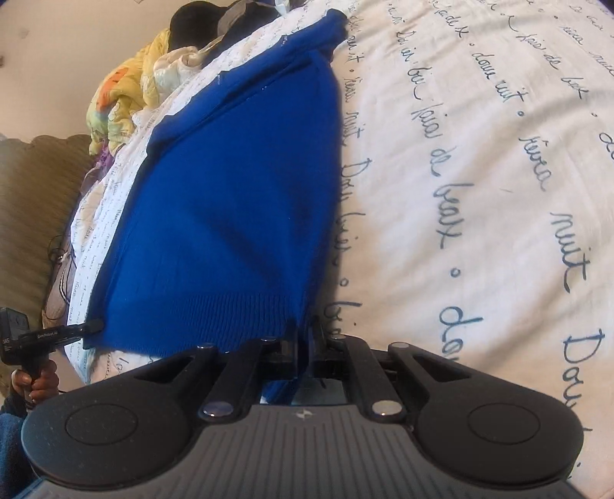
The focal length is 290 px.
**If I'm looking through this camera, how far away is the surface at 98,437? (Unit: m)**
0.038 meters.

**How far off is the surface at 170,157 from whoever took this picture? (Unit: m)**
0.406 meters.

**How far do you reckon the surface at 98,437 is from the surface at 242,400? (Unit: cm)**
3.5 centimeters.

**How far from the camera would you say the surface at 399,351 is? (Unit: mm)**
87 millimeters.

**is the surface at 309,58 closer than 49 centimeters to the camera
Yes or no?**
Yes.

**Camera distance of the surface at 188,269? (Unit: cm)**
24.1 centimeters.

